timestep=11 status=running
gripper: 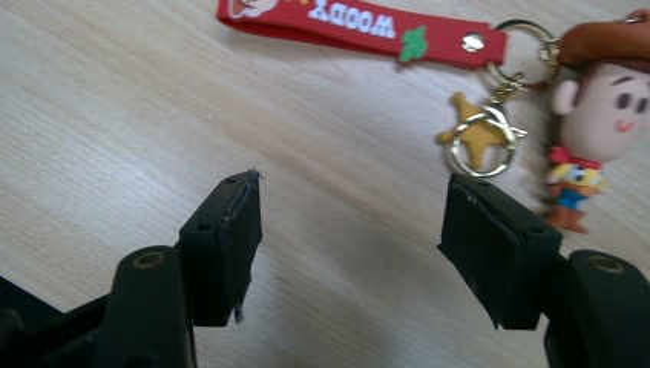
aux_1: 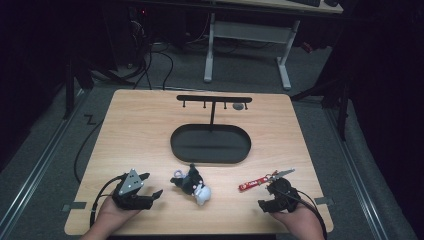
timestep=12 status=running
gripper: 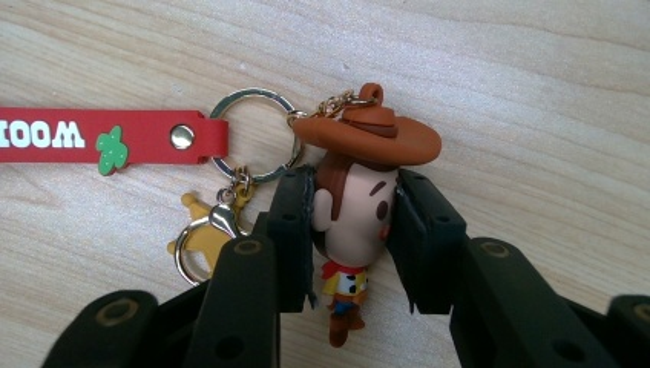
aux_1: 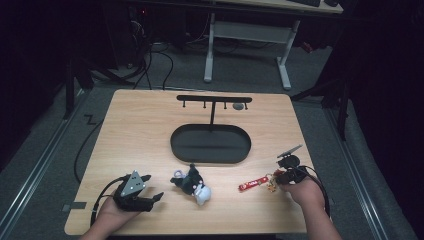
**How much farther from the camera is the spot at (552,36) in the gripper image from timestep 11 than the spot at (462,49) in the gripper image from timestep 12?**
0.9 inches

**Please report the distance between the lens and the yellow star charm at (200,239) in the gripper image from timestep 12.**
4.2 inches

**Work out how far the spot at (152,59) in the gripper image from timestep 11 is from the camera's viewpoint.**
5.2 inches

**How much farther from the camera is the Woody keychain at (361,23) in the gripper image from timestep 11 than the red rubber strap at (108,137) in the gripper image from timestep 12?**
0.9 inches

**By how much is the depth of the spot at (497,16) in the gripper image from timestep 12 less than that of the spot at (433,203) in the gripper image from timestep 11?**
0.8 inches

